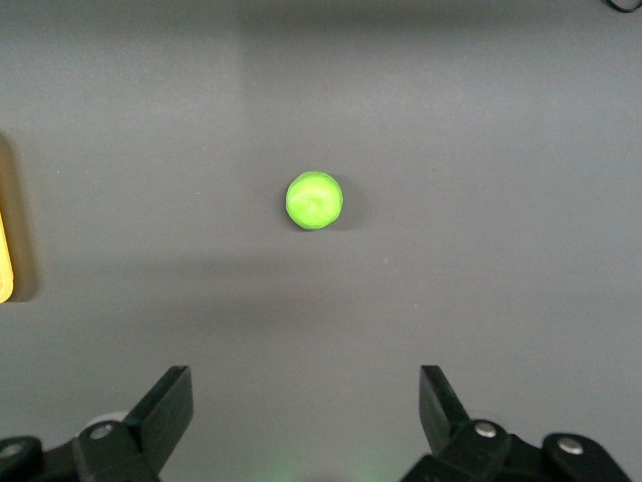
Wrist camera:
Distance from pixel column 584, row 331 to pixel column 327, row 338 (cm)? Digits only.
40.7
Measure pixel column 7, row 124 to pixel column 573, row 53, straight line. Give it in cm. Digits only.
79.4
Checking: how far is pixel column 162, row 372 from pixel column 584, row 315 (cm)? Digits only.
68.8
Tell me how far into the scene pixel column 7, row 124 sits, measured from the camera. Give it in cm. Digits only.
55.5
Let me know the depth of pixel column 162, row 372. Give it in cm. Digits only.
64.7
Compute the depth of pixel column 573, row 53 in camera coordinates. Give it in cm. Digits only.
51.3
what is distance of pixel column 584, row 315 to the camera
Give it in cm. Digits only.
60.2
Tell me how far into the scene pixel column 327, row 338 sits, measured from the camera. Give it in cm. Digits only.
62.4
